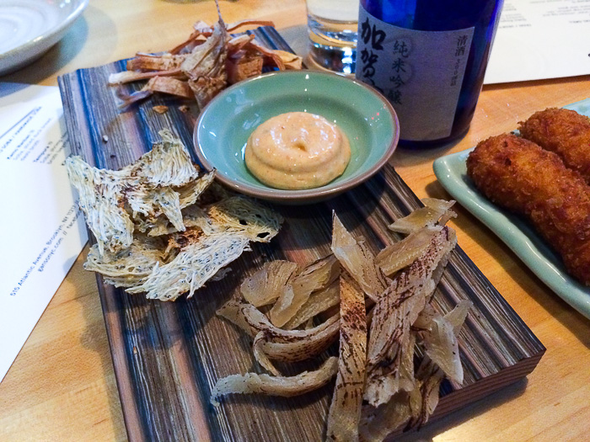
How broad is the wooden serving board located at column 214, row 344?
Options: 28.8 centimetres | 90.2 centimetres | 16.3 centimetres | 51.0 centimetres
16.3 centimetres
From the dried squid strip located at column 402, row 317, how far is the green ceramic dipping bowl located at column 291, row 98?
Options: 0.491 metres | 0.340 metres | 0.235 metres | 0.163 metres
0.163 metres
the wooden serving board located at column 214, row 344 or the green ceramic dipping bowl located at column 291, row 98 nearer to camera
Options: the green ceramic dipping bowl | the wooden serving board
the wooden serving board
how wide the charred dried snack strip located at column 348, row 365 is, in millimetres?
10 millimetres
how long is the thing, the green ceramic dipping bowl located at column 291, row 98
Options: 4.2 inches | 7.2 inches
4.2 inches
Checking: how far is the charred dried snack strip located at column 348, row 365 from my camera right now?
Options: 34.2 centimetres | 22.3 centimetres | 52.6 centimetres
22.3 centimetres
